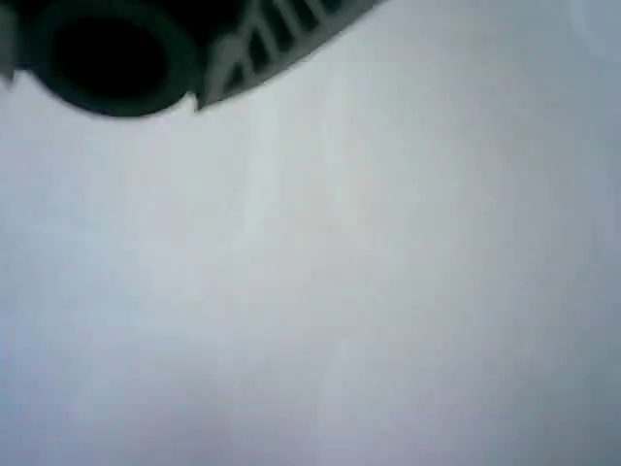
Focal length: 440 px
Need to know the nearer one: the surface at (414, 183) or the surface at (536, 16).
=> The surface at (536, 16)
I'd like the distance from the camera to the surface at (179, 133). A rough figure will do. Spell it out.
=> Twenty centimetres
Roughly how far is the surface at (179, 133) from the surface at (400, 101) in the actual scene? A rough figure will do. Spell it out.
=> Ten centimetres
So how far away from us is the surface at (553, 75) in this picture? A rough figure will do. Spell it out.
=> Eighteen centimetres
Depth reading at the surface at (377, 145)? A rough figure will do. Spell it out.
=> Nineteen centimetres
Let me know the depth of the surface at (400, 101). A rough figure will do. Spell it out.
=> Nineteen centimetres
